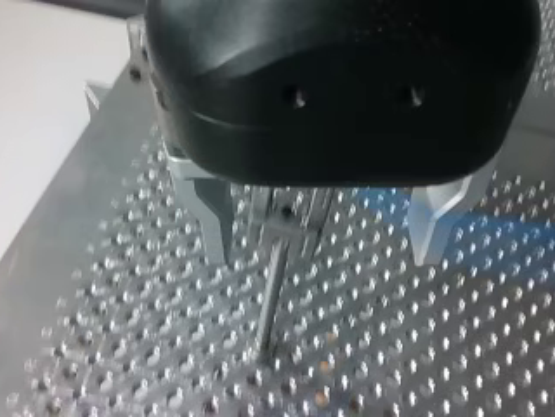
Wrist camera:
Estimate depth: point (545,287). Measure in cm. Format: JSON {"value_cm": 36.2}
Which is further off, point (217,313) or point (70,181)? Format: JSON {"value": "point (70,181)"}
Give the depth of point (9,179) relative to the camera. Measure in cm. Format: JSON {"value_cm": 40.4}
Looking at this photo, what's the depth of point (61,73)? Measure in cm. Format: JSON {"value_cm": 49.2}
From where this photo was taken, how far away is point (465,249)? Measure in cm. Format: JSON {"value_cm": 37.6}
